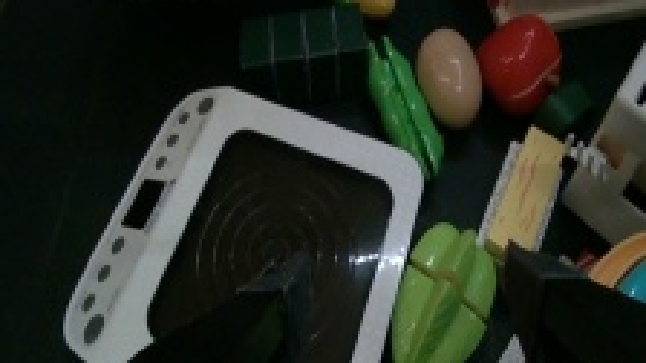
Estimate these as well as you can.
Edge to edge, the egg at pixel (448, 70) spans 4.0 cm.
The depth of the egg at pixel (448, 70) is 32.4 cm.
